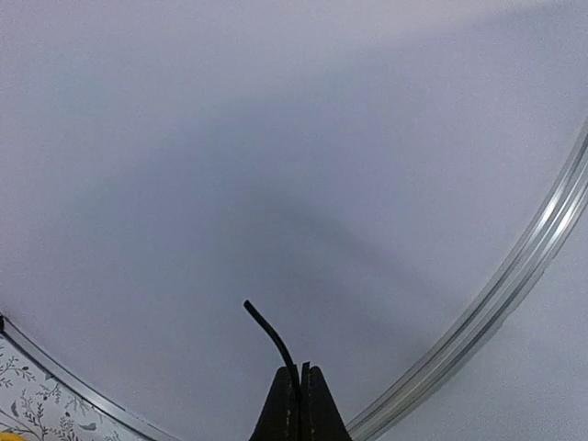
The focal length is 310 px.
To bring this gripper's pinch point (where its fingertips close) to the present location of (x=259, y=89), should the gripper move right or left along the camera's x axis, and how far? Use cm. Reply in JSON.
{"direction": "left", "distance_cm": 3.1}

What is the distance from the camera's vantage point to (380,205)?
0.859 feet

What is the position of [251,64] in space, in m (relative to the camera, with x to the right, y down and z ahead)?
(-0.036, -0.126, 0.235)

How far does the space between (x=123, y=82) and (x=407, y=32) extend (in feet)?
0.842

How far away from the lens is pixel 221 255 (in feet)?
0.949

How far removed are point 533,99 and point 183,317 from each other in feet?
1.372

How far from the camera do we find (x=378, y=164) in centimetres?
25.2

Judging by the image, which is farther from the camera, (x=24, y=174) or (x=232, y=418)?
(x=232, y=418)

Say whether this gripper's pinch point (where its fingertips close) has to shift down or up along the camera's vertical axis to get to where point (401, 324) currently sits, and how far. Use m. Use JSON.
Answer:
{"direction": "down", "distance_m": 0.057}

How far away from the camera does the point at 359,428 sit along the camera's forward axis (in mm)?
335

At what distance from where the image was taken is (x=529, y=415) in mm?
169

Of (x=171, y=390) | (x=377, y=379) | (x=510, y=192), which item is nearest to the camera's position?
(x=510, y=192)

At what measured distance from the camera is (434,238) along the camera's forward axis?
0.267m

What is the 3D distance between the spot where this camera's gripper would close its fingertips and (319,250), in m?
0.188

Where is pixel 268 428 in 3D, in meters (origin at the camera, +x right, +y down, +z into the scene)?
(-0.006, 0.048, 0.060)

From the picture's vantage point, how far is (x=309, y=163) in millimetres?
256

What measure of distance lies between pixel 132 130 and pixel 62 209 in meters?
0.139

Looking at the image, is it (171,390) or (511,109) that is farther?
(171,390)

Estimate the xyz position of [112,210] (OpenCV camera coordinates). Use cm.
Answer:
(-18.9, -0.8, 28.6)

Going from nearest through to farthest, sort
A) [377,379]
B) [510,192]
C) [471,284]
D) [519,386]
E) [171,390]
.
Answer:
[519,386]
[510,192]
[471,284]
[377,379]
[171,390]

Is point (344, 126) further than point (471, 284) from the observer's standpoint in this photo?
No

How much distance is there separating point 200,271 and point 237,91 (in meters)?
0.173

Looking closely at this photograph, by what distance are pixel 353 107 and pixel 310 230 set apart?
11.1 cm

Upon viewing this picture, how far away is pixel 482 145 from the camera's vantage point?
0.777 ft

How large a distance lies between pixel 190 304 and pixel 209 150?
16.2 centimetres

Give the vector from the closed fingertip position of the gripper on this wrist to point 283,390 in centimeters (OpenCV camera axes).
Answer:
(-0.5, -0.6, -1.7)

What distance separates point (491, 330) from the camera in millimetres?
264
